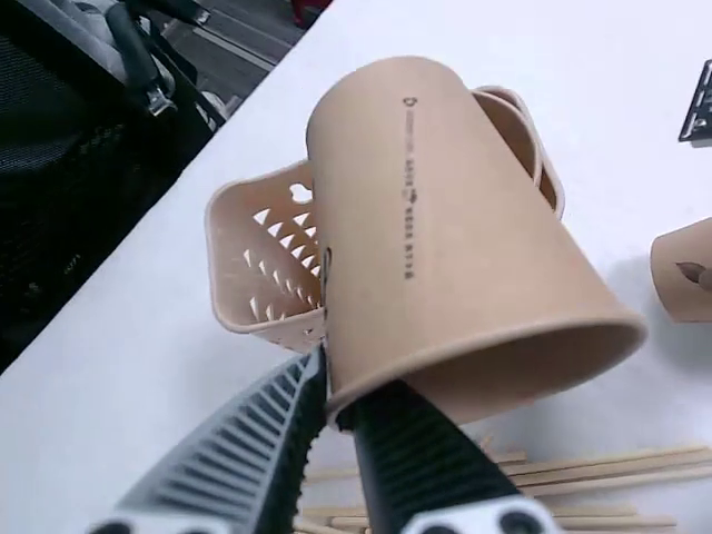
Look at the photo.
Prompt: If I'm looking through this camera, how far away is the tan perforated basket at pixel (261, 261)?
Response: 26.4 cm

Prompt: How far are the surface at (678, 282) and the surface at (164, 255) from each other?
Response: 37.4 cm

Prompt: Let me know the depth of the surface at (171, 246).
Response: 43.3 cm

